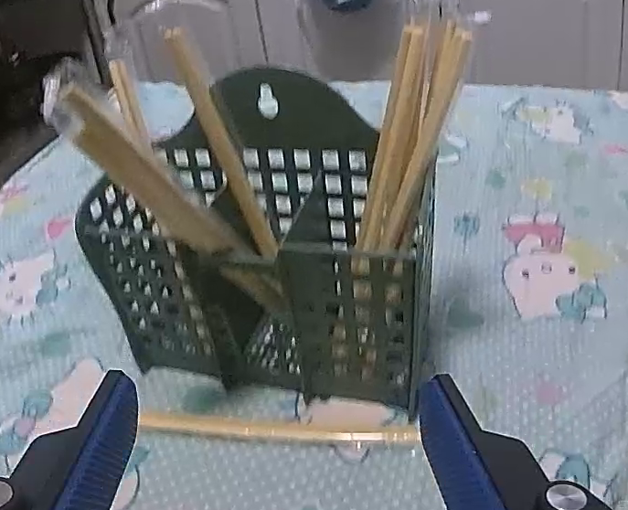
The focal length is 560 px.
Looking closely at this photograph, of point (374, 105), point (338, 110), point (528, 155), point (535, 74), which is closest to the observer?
point (338, 110)

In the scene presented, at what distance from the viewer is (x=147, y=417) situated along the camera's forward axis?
0.972 ft

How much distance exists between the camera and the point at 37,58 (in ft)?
4.297

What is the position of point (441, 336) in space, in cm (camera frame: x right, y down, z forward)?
(7.6, 4.9, 32.7)

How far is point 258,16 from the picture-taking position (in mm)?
1186

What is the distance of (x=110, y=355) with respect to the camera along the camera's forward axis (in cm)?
34.3

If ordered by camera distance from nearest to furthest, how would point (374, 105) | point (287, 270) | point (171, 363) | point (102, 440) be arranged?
point (102, 440) < point (287, 270) < point (171, 363) < point (374, 105)

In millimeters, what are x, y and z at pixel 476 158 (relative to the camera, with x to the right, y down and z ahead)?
(146, -86, 484)

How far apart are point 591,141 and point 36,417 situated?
0.519 m

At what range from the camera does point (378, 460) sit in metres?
0.266

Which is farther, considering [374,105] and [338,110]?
[374,105]

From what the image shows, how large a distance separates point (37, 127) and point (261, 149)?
1.068 meters

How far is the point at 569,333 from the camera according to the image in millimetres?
311

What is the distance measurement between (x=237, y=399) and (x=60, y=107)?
0.189 meters

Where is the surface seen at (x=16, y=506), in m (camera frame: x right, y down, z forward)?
(-0.043, 0.038, 0.068)

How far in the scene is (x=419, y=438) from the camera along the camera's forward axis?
0.882ft

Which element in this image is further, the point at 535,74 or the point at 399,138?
the point at 535,74

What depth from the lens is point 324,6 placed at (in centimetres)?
114.0

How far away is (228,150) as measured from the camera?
29.1 centimetres

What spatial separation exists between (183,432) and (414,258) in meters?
0.160

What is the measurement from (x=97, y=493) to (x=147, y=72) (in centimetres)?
139.9

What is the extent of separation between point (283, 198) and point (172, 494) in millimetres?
170

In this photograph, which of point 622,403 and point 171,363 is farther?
point 171,363
